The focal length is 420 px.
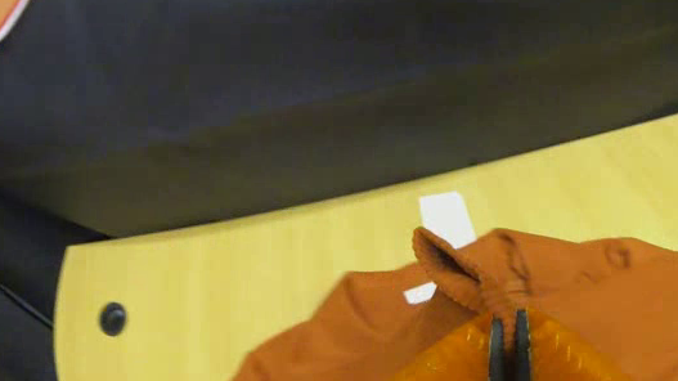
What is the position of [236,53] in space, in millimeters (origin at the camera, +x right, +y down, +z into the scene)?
(-101, -129, 344)

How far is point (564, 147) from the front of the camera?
1.517 feet

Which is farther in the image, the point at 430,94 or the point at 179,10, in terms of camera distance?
the point at 430,94

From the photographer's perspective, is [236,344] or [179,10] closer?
[179,10]

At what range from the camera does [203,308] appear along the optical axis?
49.0cm

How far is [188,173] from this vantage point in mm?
452

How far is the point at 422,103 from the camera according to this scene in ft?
1.326

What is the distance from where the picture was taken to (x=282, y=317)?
1.470ft

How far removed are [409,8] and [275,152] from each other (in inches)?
8.48

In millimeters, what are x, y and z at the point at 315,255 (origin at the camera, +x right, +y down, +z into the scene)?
(-31, 87, 495)

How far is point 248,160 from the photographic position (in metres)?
0.446

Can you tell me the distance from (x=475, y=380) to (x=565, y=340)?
36 mm

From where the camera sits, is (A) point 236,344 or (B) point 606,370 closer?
(B) point 606,370

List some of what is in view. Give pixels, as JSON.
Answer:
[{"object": "sleeve", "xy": [462, 268]}]

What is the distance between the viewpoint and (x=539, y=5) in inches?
12.35

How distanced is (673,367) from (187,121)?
1.608 ft

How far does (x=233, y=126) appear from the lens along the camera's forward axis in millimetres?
407

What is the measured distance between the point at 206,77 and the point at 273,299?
27.8cm
